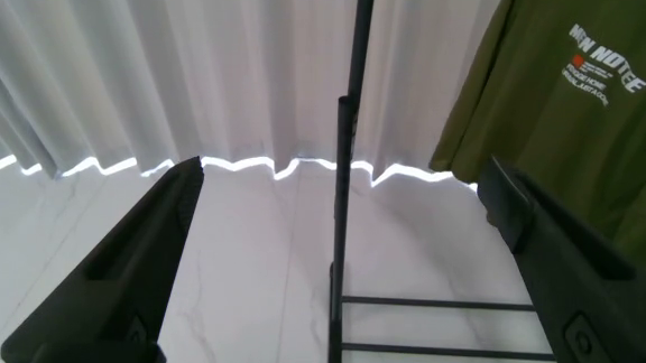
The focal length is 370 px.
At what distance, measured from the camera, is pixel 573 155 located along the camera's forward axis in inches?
23.14

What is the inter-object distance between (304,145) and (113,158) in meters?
0.81

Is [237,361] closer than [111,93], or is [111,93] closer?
[237,361]

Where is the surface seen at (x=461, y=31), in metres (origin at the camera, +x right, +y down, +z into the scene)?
(0.439, -0.476, 1.151)

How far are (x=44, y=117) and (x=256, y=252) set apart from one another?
3.166ft

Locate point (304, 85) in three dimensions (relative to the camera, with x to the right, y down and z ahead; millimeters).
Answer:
(-68, -344, 1296)

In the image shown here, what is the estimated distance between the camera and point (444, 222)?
1355mm

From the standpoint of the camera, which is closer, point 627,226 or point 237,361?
point 627,226

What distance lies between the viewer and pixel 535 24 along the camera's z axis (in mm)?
549

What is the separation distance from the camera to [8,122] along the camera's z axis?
4.248 ft

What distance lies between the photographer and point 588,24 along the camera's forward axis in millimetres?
499

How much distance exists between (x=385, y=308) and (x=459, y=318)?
21.7cm

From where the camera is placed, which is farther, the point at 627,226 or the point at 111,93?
the point at 111,93

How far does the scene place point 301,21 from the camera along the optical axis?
1136 mm

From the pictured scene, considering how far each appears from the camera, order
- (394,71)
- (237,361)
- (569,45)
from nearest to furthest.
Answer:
(569,45)
(237,361)
(394,71)

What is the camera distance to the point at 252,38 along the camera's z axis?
1.16m

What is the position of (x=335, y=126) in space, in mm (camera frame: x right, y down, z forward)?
(48, -214, 1407)

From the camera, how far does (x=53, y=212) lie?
1327mm

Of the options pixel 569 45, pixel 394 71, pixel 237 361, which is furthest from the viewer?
pixel 394 71

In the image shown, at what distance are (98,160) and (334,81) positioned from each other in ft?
3.38

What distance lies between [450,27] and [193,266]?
1135 mm

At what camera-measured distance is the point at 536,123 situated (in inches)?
24.06

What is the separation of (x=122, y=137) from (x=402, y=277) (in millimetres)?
1191
